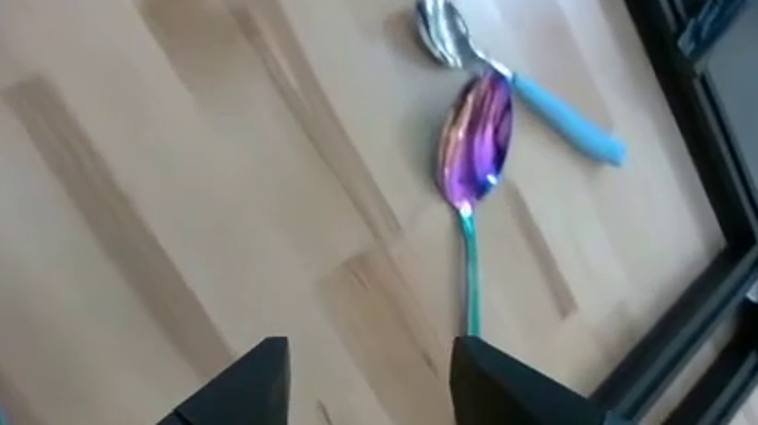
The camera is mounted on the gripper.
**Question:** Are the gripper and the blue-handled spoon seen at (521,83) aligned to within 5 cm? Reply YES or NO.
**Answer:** NO

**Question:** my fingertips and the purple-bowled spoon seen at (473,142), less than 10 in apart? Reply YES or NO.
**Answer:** YES

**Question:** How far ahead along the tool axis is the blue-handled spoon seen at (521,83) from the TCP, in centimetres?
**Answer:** approx. 23.7 cm

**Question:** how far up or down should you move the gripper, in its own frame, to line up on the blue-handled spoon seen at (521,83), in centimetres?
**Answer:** 3.5 cm up

